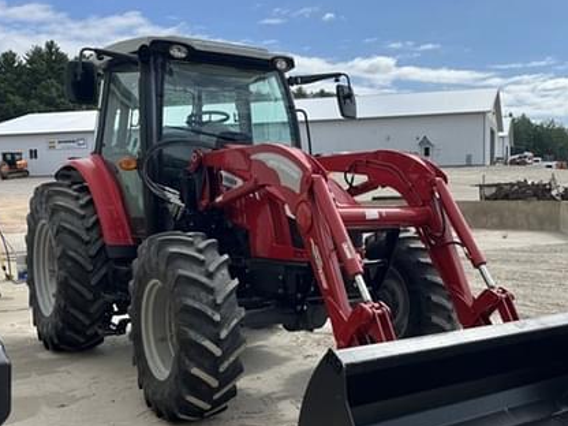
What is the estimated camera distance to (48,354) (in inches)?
244

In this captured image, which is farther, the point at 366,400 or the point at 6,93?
the point at 6,93

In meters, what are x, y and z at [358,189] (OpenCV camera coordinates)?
(0.53, -0.17, 5.15)

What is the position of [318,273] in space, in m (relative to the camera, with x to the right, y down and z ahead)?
(0.19, 0.33, 3.91)

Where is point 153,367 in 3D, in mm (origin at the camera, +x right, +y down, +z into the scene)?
(-801, 955, 4494)

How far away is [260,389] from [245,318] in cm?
78

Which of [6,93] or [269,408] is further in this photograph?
[6,93]

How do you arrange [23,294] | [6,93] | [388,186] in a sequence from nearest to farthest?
[388,186], [23,294], [6,93]

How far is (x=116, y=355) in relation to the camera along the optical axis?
6097 mm

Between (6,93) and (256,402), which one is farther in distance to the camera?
(6,93)

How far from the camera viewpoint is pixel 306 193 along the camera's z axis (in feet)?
13.1

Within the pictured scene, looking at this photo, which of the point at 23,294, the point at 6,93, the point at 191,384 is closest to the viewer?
the point at 191,384

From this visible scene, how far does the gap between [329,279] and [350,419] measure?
102cm

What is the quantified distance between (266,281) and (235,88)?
1597 millimetres

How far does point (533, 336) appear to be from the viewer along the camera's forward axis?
3.47 meters

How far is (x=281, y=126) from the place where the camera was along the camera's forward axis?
5790mm

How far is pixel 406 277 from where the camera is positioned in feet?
16.4

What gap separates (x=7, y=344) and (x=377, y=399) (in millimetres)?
4380

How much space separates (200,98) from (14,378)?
2.48 meters

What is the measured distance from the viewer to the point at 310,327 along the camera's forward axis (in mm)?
4824

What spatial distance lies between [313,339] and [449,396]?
2.94 meters

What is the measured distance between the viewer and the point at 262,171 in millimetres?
4413

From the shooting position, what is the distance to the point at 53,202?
595 cm
